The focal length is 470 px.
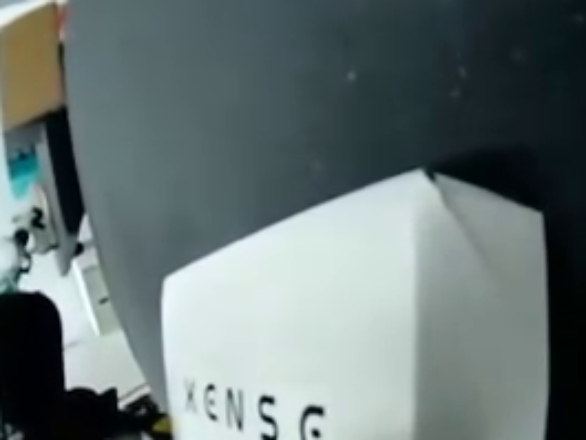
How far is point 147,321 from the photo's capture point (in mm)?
529

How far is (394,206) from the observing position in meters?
0.094

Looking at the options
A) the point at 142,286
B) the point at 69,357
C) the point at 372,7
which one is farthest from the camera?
the point at 69,357

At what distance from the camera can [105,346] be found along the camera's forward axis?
116.16 inches

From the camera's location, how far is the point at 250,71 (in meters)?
0.208

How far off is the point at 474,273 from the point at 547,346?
0.138 feet

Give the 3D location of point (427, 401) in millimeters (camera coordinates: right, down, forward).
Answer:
(26, 35, 83)

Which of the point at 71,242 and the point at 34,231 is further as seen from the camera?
the point at 34,231

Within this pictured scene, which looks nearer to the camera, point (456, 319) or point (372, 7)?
point (456, 319)

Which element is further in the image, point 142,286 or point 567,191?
point 142,286

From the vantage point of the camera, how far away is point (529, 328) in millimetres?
96

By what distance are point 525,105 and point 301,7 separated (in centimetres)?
10.1

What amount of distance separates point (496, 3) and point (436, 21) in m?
0.020

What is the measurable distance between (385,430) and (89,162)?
0.645 metres

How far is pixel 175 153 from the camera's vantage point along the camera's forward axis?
0.311 m

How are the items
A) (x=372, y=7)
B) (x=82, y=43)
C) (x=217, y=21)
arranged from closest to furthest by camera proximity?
(x=372, y=7)
(x=217, y=21)
(x=82, y=43)

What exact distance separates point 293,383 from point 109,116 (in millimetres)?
432

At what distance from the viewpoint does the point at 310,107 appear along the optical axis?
6.95 inches

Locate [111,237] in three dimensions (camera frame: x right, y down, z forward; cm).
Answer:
(-24.5, 1.0, 59.5)

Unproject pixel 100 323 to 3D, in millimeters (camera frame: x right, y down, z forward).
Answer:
(-1200, 551, 2636)

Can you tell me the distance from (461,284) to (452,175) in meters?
0.048

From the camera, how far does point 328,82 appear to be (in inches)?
6.50

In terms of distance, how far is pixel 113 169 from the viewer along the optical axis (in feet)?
1.613
